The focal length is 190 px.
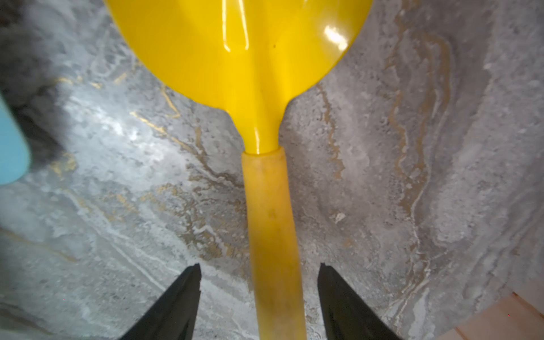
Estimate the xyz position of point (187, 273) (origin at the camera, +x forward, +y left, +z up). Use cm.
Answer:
(8.6, 3.3, -4.5)

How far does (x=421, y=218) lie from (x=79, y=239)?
0.182m

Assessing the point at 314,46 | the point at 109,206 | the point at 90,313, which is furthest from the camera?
the point at 90,313

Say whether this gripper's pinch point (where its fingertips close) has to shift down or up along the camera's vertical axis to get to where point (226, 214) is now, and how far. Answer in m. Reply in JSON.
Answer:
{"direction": "up", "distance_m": 0.029}

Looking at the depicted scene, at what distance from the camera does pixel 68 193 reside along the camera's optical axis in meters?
0.080

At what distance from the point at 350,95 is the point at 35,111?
0.382 ft

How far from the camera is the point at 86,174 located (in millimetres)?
77

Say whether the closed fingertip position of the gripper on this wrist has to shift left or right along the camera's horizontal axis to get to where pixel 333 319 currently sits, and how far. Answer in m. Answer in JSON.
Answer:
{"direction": "right", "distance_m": 0.030}

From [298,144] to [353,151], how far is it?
0.027m

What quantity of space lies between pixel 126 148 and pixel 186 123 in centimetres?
2.6

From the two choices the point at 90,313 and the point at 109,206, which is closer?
the point at 109,206

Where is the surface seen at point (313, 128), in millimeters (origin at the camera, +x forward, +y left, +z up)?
(82, -23, 16)

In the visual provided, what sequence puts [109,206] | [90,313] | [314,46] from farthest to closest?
[90,313] > [109,206] > [314,46]

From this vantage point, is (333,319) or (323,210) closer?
(333,319)

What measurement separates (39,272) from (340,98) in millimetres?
162

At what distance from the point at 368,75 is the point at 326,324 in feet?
0.331

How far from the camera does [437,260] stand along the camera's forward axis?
0.431ft

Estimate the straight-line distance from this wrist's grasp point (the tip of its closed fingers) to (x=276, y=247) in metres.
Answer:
0.030

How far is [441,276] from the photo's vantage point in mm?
140

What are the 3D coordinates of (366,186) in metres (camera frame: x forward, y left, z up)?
(0.098, -0.054, -0.009)

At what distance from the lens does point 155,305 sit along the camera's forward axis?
68 mm

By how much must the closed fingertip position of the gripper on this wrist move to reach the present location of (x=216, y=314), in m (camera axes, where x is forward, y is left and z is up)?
(0.030, 0.030, -0.040)

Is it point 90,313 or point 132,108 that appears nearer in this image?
point 132,108

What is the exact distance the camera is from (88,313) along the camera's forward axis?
11.0 cm

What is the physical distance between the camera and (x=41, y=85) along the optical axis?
0.063 metres

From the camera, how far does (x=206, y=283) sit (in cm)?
11.2

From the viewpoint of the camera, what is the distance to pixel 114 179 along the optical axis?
3.14 inches
